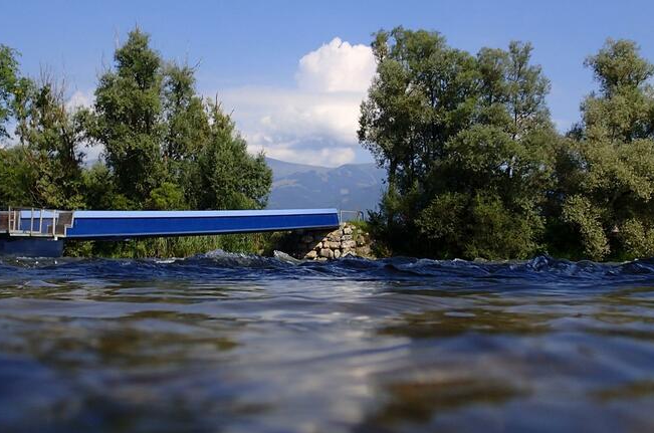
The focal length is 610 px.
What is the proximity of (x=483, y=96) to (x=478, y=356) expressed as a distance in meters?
30.1

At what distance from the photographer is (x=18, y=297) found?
173 inches

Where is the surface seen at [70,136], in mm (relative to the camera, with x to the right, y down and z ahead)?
(-12450, -3902, 29138)

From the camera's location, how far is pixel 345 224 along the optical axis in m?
30.6

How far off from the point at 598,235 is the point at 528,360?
2650 centimetres

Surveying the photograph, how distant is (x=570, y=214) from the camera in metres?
26.8

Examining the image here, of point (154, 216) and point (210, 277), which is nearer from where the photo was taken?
point (210, 277)

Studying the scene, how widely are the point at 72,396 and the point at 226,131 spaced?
3326 centimetres

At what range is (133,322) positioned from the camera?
3.00 m

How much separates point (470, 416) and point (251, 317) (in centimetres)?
195

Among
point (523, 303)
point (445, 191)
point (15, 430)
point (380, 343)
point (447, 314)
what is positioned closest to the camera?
point (15, 430)

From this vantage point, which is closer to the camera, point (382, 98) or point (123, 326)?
point (123, 326)

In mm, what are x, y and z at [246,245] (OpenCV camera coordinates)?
(-3518, 1261, 26728)

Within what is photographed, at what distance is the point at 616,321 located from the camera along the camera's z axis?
318cm

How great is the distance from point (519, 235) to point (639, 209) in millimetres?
5083

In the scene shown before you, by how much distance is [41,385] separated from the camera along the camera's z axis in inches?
68.5

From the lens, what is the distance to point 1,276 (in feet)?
24.3

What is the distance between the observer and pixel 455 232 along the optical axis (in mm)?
27963

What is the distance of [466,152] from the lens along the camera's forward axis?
91.1 feet

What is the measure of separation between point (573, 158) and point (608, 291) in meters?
24.6

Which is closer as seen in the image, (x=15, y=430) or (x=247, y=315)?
(x=15, y=430)

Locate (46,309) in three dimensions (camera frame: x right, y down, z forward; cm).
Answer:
(-165, 55, 357)

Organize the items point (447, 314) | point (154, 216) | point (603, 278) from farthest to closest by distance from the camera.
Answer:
1. point (154, 216)
2. point (603, 278)
3. point (447, 314)
